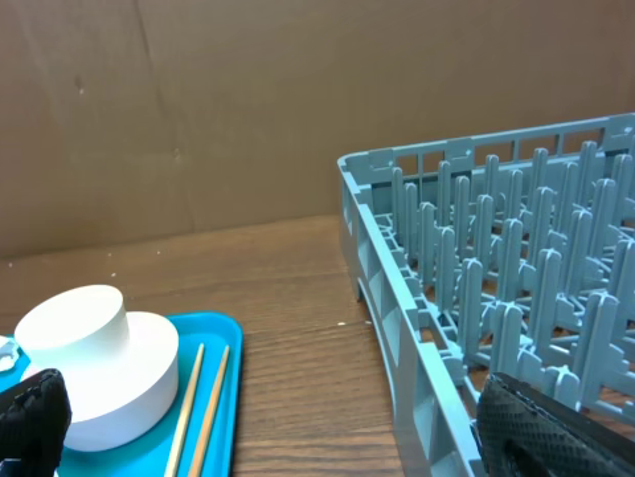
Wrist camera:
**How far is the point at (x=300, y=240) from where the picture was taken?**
57.1 centimeters.

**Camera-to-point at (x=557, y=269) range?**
30.3 centimeters.

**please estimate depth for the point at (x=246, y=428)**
30.7 centimeters.

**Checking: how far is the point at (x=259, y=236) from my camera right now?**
59.8 centimeters.

